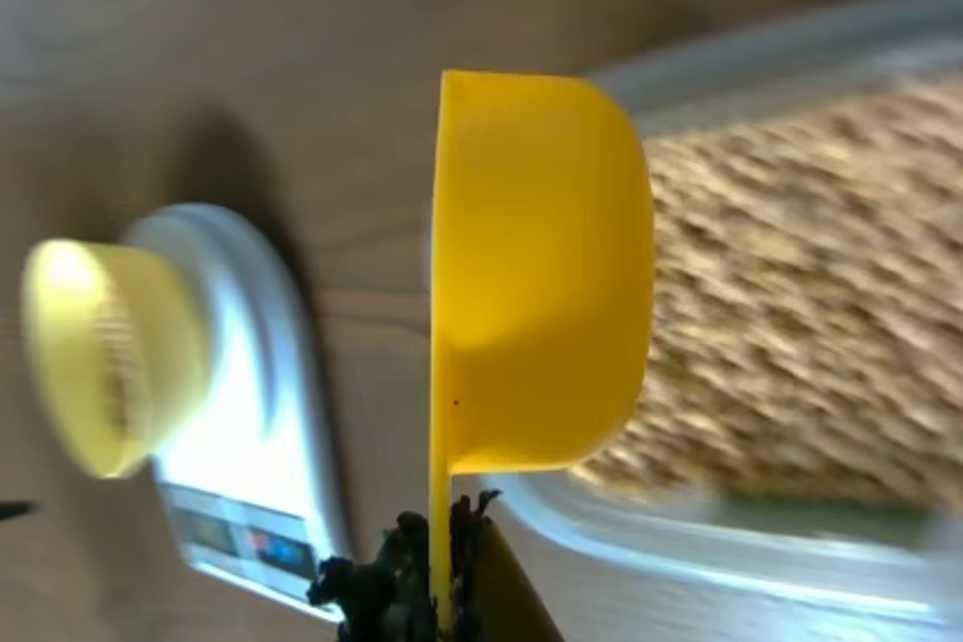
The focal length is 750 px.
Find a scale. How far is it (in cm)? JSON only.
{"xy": [239, 464], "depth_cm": 39.5}
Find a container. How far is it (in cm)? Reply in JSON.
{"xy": [938, 567], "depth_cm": 14.7}
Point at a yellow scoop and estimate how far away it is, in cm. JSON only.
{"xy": [542, 212], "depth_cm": 10.3}
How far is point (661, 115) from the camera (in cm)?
17.1
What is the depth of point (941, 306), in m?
0.159
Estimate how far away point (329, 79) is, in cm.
33.1
